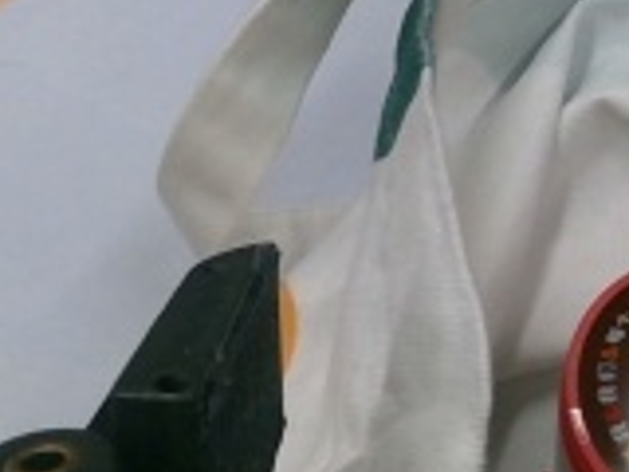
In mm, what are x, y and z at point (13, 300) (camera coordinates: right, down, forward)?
(-100, 22, 294)

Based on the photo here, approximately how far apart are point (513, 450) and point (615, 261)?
0.190ft

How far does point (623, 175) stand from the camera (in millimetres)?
223

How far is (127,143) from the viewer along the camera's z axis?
0.328 meters

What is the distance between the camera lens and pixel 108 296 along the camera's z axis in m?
0.287

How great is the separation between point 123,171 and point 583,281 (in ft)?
0.575

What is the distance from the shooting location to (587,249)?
224mm

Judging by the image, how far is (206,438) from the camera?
7.1 cm

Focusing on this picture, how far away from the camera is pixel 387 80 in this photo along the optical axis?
322mm

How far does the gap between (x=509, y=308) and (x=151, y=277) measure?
4.93 inches

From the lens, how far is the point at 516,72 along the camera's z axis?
9.41 inches

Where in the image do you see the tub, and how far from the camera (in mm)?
[627,438], 151 mm

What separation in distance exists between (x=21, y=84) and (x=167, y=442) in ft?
1.046

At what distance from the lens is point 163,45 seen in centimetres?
35.9

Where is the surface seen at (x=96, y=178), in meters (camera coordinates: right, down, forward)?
(-0.079, -0.021, 0.321)
